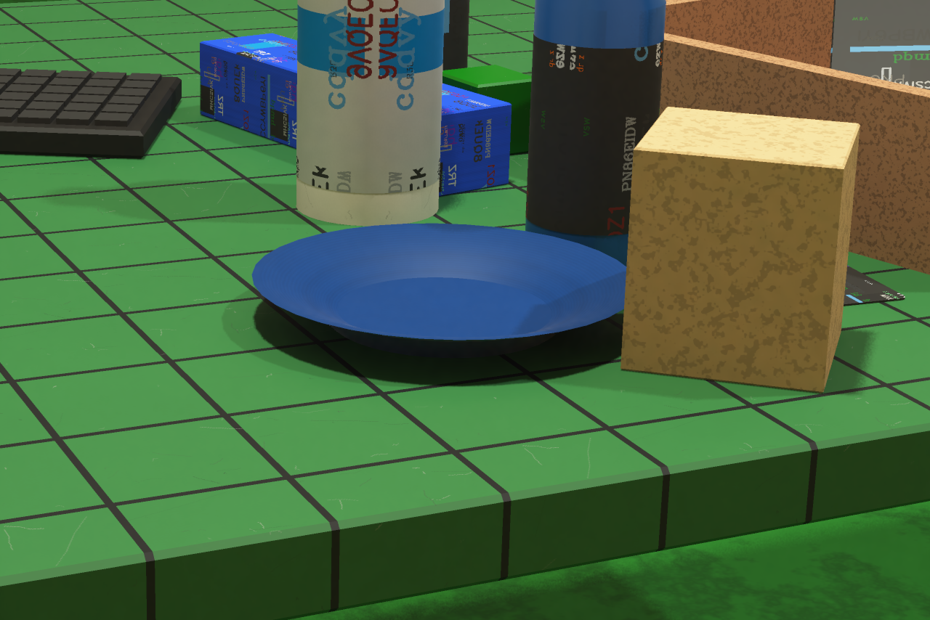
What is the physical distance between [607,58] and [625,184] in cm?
5.5

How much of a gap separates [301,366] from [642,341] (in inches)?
4.87

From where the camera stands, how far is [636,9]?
863 millimetres

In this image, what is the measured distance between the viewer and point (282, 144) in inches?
42.62

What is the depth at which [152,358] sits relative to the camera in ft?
2.535

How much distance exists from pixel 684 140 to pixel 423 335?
12.2 centimetres

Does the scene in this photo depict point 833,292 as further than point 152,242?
No

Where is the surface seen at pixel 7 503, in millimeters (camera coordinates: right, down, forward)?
(-139, 59, 646)

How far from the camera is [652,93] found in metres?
0.882

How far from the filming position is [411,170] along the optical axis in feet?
3.098

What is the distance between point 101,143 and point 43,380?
0.314m

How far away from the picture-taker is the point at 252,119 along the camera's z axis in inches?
43.24

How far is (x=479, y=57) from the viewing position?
51.40 inches

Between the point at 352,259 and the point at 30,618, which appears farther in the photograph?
the point at 352,259

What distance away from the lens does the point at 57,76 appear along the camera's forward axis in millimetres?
1137

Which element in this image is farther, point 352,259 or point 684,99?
point 684,99

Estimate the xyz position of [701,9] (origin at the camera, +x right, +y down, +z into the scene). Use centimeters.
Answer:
(12.1, -15.4, 109.3)
